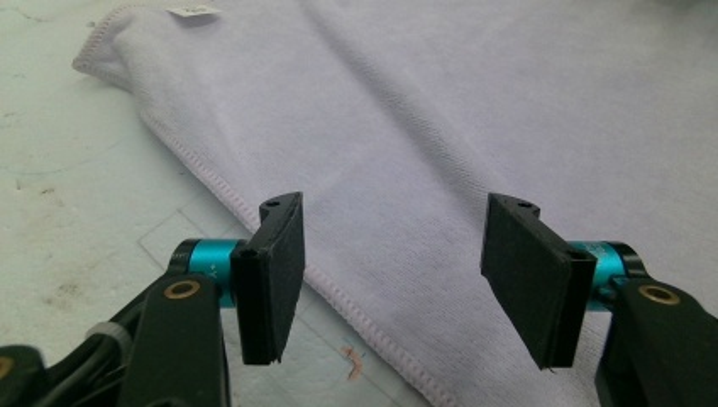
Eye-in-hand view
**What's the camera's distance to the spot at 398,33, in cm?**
~23.9 cm

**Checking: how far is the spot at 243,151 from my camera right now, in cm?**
~17.7 cm

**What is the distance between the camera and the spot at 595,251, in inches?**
~3.1 in

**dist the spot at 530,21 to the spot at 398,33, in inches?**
~3.7 in

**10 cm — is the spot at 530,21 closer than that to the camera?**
nope

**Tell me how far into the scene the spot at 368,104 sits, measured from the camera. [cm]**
~19.8 cm

